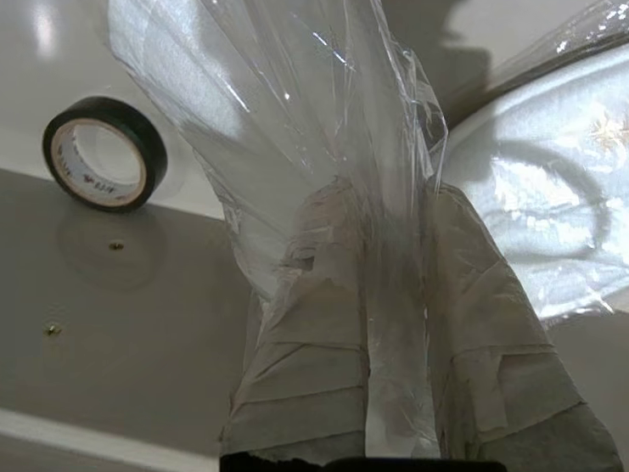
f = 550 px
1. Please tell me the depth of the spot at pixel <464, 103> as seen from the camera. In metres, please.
~0.232 metres
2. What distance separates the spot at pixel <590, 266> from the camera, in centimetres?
~24.9 centimetres
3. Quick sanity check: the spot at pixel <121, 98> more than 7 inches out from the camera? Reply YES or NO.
YES
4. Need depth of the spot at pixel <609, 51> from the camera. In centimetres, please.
~20.7 centimetres
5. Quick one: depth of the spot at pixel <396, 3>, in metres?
~0.213 metres
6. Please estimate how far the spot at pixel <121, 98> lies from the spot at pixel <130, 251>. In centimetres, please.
~7.7 centimetres
